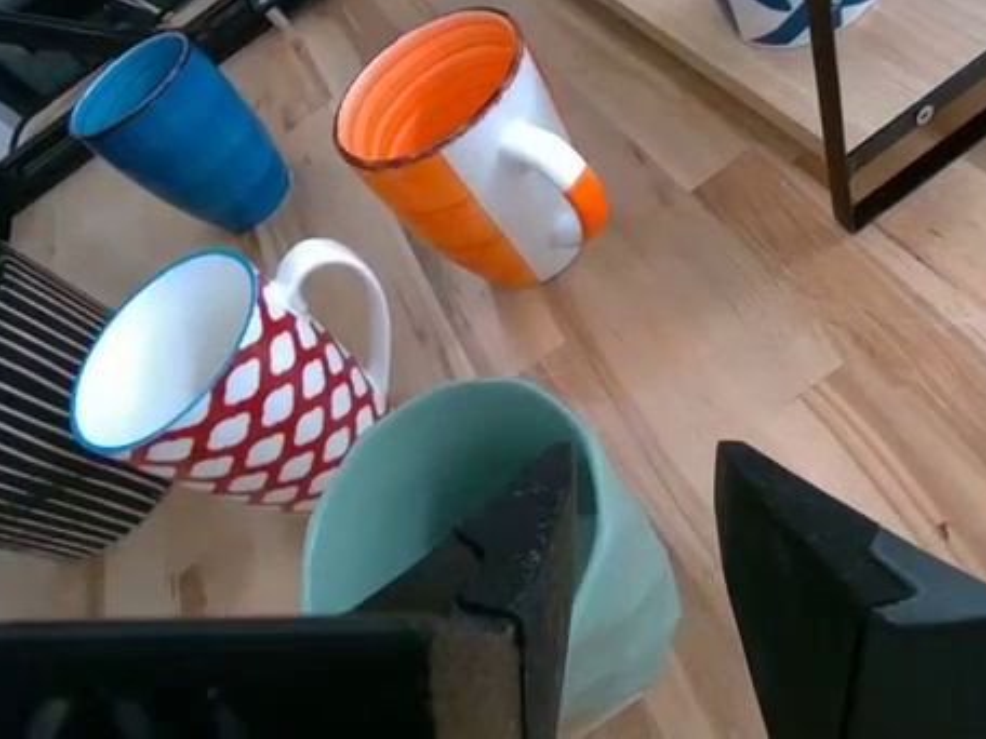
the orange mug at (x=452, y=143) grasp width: 2.9 inches
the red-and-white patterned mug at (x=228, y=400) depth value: 9.2 inches
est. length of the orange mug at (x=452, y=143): 4.7 inches
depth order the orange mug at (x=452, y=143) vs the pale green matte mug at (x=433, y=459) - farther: the orange mug
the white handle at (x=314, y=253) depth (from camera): 10.4 inches
